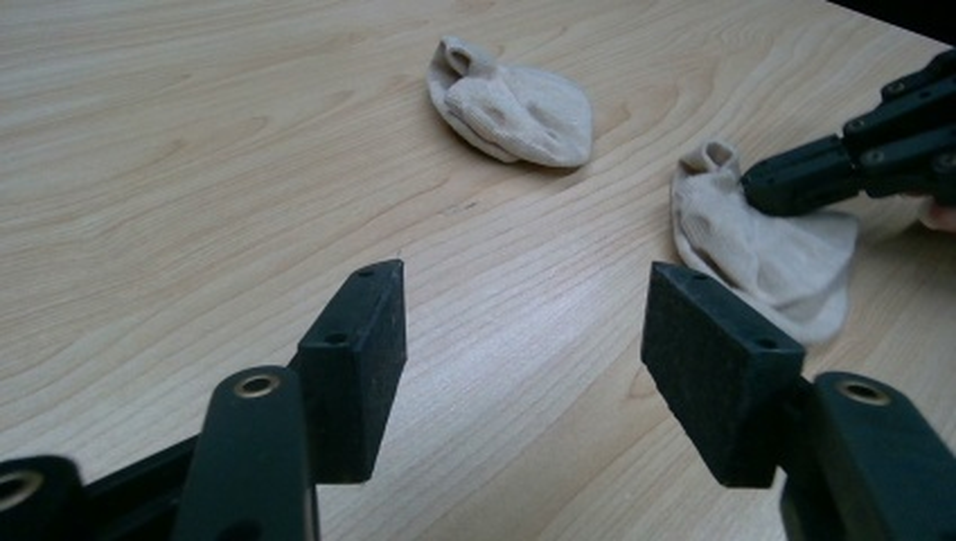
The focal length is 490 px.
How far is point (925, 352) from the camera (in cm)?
19.3
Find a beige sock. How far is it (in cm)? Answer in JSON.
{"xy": [512, 107], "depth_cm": 25.2}
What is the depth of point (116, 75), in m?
0.272
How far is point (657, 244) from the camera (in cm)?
22.0
